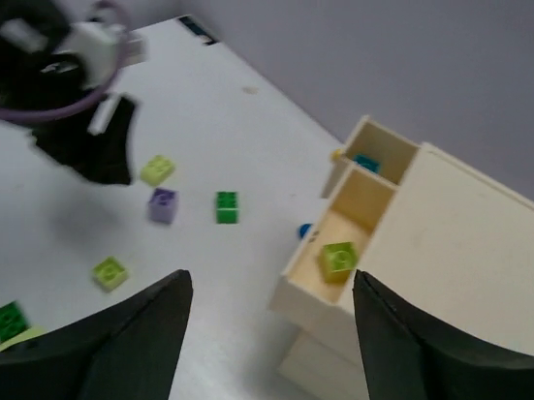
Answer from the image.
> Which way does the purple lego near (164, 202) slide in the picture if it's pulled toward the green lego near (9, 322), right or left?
left
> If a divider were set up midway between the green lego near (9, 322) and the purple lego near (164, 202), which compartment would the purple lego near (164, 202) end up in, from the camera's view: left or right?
right
